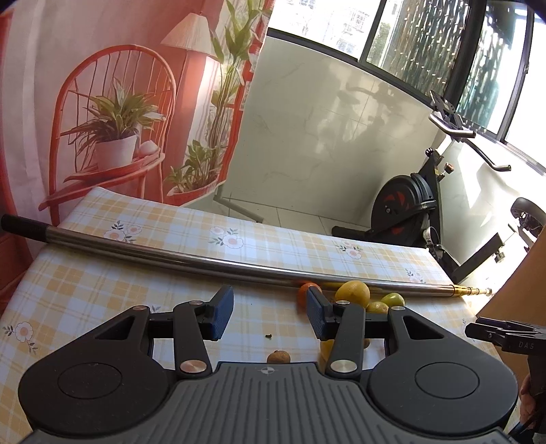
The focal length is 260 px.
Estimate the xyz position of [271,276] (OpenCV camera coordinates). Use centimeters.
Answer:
(0.6, 7.0, 38.7)

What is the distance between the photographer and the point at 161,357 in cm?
25.0

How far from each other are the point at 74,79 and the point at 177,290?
0.485m

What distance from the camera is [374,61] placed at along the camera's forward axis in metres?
1.242

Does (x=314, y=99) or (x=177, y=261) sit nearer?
(x=177, y=261)

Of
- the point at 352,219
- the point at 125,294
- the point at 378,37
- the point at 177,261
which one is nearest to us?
the point at 125,294

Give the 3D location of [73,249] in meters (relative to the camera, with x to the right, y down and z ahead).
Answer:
(-0.307, 0.029, 0.318)

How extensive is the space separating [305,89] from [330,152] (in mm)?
409

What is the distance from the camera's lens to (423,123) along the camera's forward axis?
4.415ft

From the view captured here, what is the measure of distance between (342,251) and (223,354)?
0.354 m

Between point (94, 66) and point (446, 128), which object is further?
point (446, 128)

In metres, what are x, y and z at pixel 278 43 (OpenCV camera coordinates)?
(0.056, -0.946, 1.037)

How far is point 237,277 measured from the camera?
37.7cm

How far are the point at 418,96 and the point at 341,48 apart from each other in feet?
1.886

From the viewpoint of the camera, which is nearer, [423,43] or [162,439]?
[162,439]

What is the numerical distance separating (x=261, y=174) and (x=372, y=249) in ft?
3.270

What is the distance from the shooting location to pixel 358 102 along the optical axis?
49.97 inches

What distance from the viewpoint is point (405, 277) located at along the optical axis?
52.3 centimetres

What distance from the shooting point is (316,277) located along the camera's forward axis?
15.87 inches

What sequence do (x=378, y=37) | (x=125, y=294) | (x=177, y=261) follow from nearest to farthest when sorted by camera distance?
(x=125, y=294) → (x=177, y=261) → (x=378, y=37)

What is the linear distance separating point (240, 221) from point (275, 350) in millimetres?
308

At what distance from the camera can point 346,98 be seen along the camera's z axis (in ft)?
4.090

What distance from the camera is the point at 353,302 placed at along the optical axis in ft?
1.186
